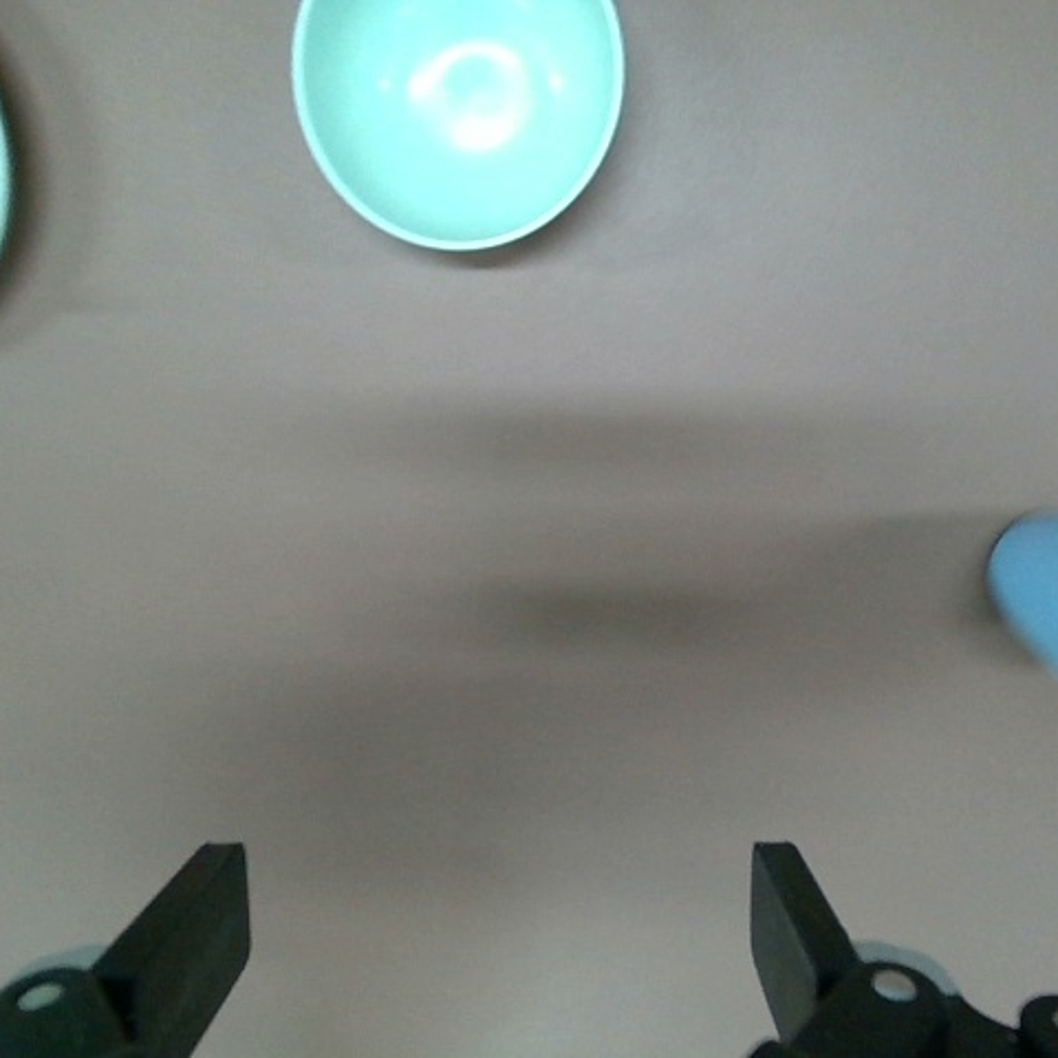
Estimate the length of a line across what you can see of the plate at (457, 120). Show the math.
Actual size ≈ 13.1 cm
Edge pixels: (300, 125), (616, 125)
Size in the image = 616 - 300 = 316 px
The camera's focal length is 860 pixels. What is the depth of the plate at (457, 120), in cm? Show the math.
Depth = focal length · actual size / size in the image = 860 · 13.1 / 316 = 35.7 cm
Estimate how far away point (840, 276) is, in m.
0.41
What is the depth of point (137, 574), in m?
0.47
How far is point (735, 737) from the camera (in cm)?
48.1
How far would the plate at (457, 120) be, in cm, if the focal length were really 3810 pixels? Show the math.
Depth = focal length · actual size / size in the image = 3810 · 13.1 / 316 = 157.9 cm
